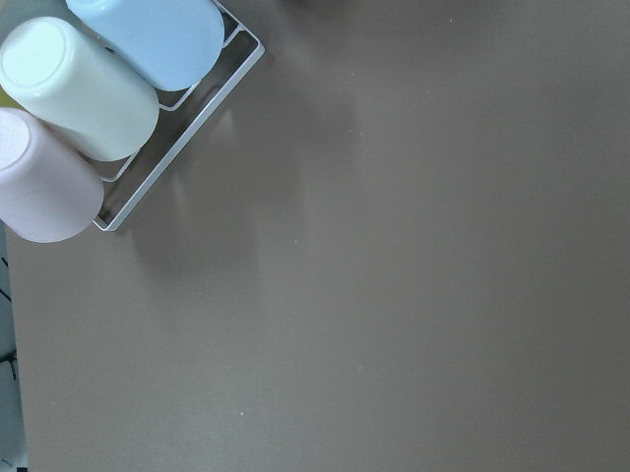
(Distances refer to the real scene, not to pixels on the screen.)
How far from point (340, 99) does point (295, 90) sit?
4.0cm

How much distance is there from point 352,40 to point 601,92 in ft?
0.667

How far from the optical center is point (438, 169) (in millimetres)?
381

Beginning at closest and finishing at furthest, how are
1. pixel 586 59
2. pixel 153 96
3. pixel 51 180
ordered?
pixel 51 180, pixel 153 96, pixel 586 59

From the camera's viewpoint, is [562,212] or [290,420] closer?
[562,212]

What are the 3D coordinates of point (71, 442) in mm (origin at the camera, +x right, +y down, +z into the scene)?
(-240, 201, 449)

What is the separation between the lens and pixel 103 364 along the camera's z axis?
1.447 feet

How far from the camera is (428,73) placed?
0.381 m

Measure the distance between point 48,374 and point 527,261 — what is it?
1.502 ft

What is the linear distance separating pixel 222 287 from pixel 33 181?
0.577 feet

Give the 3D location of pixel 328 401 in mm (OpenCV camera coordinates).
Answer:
(11, 143, 401)

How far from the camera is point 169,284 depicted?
427 mm

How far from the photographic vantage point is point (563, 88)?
36.2cm

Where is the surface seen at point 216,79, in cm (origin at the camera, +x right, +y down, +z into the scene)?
(-8.9, -14.3, 41.1)

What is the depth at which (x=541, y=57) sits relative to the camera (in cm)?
36.5

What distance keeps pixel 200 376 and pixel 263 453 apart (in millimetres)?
90

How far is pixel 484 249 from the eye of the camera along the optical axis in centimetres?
37.5

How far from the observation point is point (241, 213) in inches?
16.28

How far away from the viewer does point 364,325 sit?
1.294ft

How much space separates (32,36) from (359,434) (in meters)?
0.377

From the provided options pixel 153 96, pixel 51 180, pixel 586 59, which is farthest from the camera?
pixel 586 59

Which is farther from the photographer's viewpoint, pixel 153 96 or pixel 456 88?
pixel 456 88

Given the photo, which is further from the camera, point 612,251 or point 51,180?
point 612,251
